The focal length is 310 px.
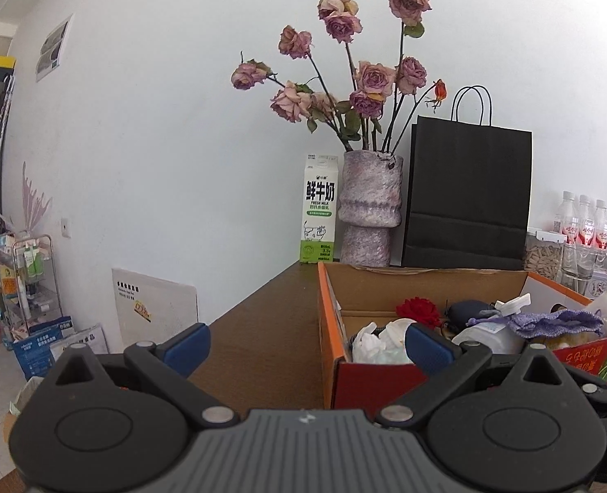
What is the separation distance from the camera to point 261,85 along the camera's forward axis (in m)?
0.725

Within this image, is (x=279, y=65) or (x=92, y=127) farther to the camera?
(x=92, y=127)

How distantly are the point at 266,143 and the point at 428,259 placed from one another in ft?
1.574

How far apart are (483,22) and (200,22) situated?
2.700 ft

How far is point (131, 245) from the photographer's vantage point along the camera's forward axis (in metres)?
0.956

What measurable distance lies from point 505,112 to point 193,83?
2.795 feet

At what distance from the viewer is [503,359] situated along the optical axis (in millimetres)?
82

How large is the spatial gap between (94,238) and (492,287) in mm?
1291

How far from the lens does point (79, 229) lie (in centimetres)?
105.3

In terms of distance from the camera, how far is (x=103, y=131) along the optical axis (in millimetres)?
926

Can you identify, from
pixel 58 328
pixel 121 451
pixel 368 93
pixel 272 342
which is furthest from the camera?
pixel 58 328

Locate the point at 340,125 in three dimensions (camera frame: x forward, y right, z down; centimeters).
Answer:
(56.7, 7.1, -23.8)

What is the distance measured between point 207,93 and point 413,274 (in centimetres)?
75.0

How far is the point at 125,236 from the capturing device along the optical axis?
3.147 feet

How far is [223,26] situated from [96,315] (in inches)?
48.92

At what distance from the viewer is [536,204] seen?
1.868 feet

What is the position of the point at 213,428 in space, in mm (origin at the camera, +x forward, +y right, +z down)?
(54, -19, 38)

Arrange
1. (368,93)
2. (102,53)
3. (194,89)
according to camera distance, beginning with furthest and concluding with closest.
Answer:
(102,53) → (194,89) → (368,93)

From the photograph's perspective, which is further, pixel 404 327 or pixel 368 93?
pixel 368 93

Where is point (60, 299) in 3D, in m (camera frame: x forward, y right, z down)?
(1.203, -1.270, 0.271)

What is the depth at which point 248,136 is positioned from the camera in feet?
2.493

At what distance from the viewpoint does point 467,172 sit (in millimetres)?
528
